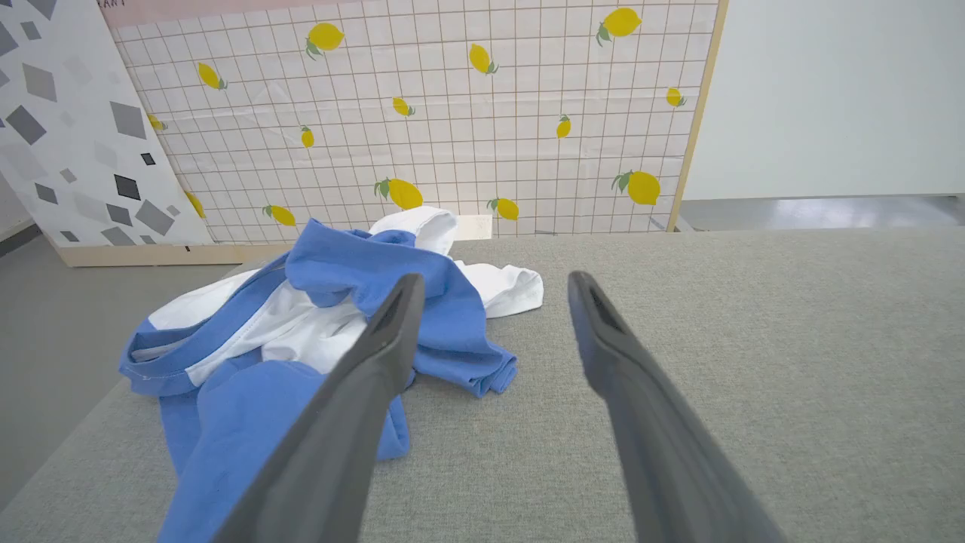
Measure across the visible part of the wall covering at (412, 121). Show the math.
Physical span ≈ 122.0 cm
Endpoints: (152, 121), (691, 121)
Span in pixels = 691 − 152 = 539 px
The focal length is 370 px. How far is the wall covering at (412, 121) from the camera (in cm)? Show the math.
Depth = focal length × physical span / span in pixels = 370 × 122.0 / 539 = 83.7 cm
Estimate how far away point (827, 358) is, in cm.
25.4
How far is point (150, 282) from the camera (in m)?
1.05
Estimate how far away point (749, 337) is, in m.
0.28
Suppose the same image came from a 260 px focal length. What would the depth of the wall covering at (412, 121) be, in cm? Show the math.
Depth = focal length × physical span / span in pixels = 260 × 122.0 / 539 = 58.8 cm
